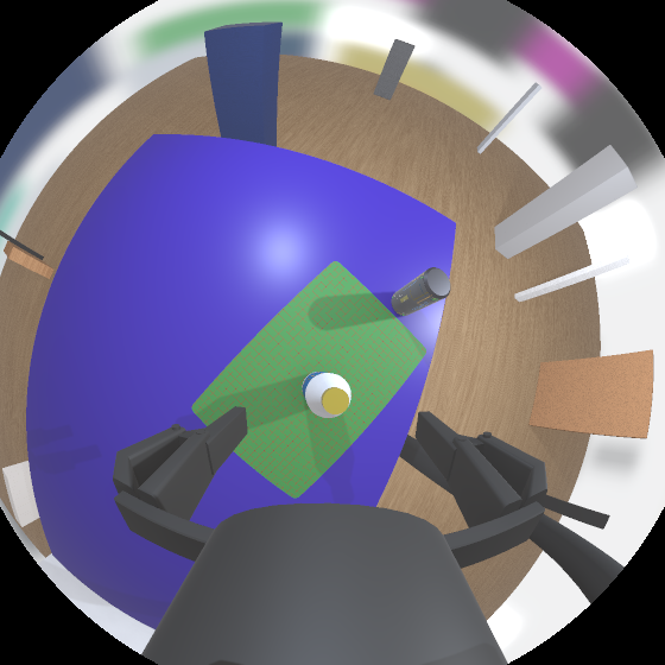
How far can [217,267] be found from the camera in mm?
407

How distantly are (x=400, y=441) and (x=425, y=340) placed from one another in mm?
213

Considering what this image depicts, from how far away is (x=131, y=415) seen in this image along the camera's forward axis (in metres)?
0.33

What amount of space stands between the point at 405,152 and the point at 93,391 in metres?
2.56

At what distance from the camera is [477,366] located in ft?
4.70

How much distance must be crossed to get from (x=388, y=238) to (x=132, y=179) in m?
0.75

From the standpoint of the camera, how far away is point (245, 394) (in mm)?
384

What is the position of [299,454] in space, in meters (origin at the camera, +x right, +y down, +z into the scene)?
(-0.060, 0.222, 0.384)

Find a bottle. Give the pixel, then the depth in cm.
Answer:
(330, 398), 24.8 cm

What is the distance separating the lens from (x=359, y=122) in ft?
5.37

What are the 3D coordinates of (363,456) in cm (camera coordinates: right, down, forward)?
(6.1, 23.9, 40.3)

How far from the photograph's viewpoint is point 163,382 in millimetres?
357

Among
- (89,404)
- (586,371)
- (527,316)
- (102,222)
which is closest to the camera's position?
(89,404)

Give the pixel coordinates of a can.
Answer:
(422, 292)

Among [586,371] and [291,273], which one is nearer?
[291,273]

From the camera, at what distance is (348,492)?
1.269ft

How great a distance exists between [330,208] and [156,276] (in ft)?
1.33

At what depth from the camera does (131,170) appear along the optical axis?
39.3 cm

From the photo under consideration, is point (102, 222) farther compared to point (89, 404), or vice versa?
point (102, 222)
